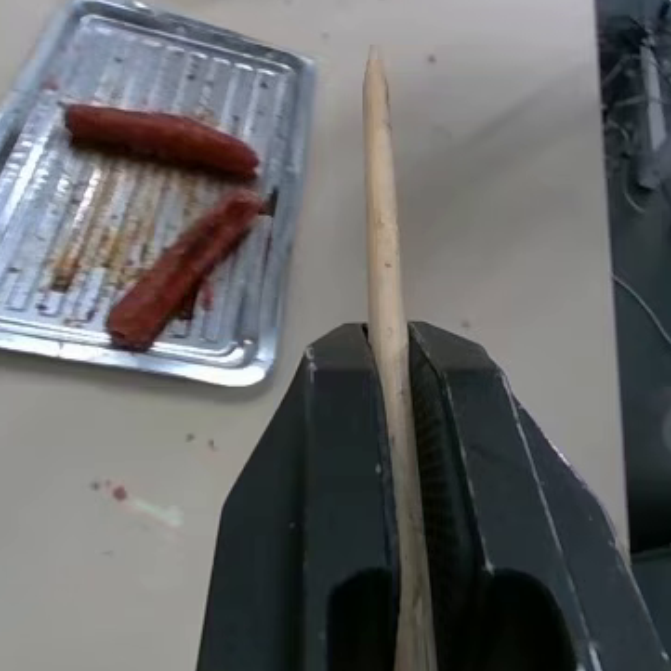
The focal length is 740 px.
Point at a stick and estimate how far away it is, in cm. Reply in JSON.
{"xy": [417, 658], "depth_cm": 6.7}
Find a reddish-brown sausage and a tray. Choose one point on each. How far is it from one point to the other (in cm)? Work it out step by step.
Reddish-brown sausage: pixel (157, 134), depth ~ 32.3 cm
Tray: pixel (45, 231), depth ~ 29.4 cm
Gap across the image ~ 5.9 cm
Depth gap = 32.3 - 29.4 = 2.9 cm
Distance = sqrt(gap across the image**2 + depth gap**2) = sqrt(5.9**2 + 2.9**2) = 6.6 cm
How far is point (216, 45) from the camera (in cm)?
39.5
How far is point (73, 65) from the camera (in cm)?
36.4
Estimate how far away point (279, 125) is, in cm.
36.3
